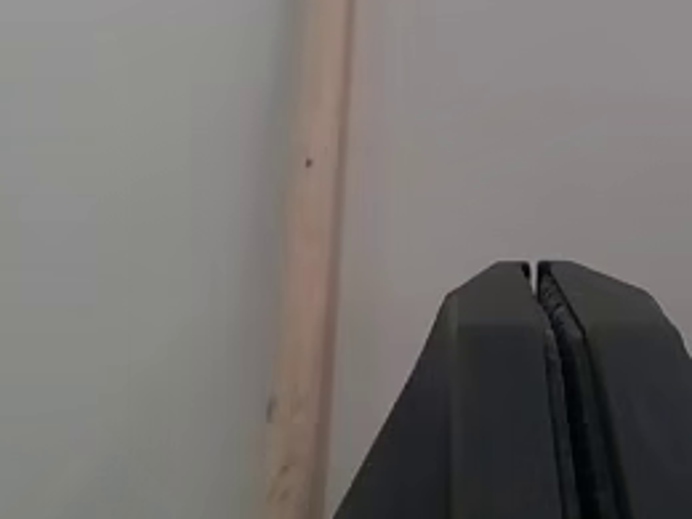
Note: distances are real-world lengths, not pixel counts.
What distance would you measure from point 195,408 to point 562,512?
6.1 centimetres

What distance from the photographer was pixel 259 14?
18.5cm

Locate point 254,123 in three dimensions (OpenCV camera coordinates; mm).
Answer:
(-14, -20, 158)

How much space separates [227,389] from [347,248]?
0.03m

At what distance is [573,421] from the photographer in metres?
0.07

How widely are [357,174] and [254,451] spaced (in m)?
0.05

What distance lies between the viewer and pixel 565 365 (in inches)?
2.99

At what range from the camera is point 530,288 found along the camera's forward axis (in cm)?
8.6

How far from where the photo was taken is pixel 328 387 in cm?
11.8

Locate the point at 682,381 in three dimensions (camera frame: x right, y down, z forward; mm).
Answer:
(23, 8, 71)

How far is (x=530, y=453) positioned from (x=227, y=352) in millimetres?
62

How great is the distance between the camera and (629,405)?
6.9cm

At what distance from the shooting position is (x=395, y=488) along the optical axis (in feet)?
0.22

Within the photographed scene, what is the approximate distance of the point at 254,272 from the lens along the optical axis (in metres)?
0.13

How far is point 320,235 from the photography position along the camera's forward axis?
0.448 feet

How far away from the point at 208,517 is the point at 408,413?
0.04 metres

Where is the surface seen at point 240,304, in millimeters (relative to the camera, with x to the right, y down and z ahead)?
(-12, 5, 128)
